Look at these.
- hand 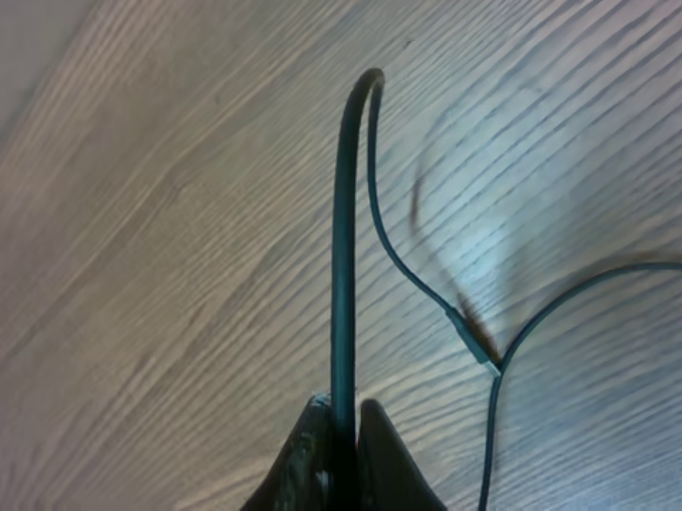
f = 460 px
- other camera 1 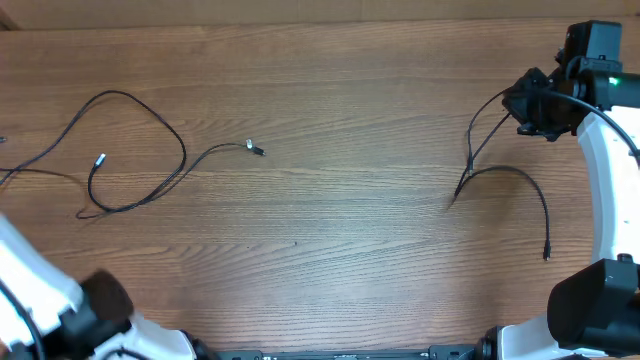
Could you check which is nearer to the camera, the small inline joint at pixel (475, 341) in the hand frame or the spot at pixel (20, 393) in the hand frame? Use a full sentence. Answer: Between the small inline joint at pixel (475, 341) in the hand frame and the spot at pixel (20, 393) in the hand frame, the one closer to the camera is the small inline joint at pixel (475, 341) in the hand frame.
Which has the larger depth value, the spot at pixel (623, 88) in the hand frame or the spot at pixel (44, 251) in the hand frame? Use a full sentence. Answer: Seen from the camera, of the spot at pixel (623, 88) in the hand frame and the spot at pixel (44, 251) in the hand frame the further one is the spot at pixel (44, 251) in the hand frame.
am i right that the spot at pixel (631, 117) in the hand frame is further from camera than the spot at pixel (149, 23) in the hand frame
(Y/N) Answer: N
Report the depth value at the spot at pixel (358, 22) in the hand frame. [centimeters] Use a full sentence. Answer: The spot at pixel (358, 22) in the hand frame is at a depth of 29.4 centimetres.
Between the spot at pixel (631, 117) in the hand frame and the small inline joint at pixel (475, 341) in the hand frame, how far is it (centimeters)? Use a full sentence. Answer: The distance of the small inline joint at pixel (475, 341) in the hand frame from the spot at pixel (631, 117) in the hand frame is about 15.2 centimetres.
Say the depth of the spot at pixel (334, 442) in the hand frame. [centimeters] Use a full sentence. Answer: The z-distance from the camera to the spot at pixel (334, 442) in the hand frame is 8.1 centimetres.
